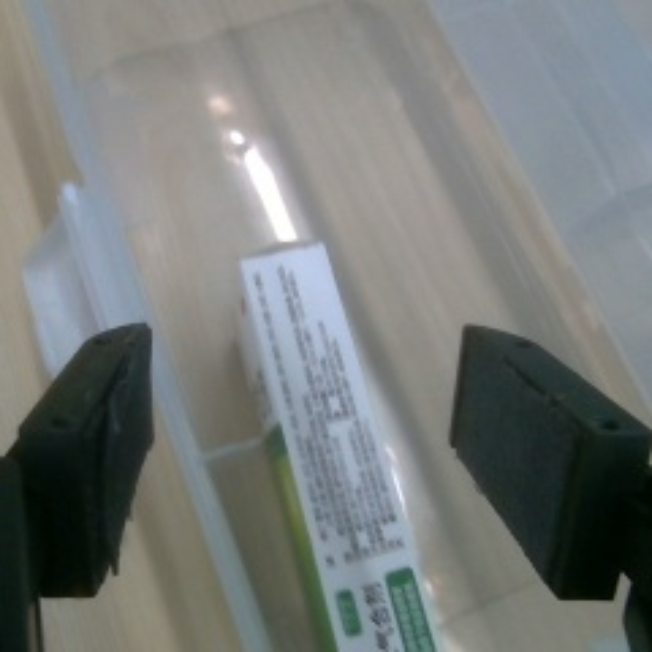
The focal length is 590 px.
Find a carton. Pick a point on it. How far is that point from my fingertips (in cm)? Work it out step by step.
Where the fingertips would meet: pixel (295, 360), depth ≈ 11.2 cm
Carton: pixel (313, 449), depth ≈ 16.2 cm
Forward = object depth - fingertip depth = 16.2 - 11.2 = 5.0 cm
Right of the fingertips ≈ 0.9 cm
Down from the fingertips ≈ 2.8 cm
Distance = √(forward² + right² + down²) = √(5.0² + 0.9² + 2.8²) = 5.8 cm
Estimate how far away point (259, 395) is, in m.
0.20
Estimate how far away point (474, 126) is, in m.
0.30
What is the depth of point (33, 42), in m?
0.31
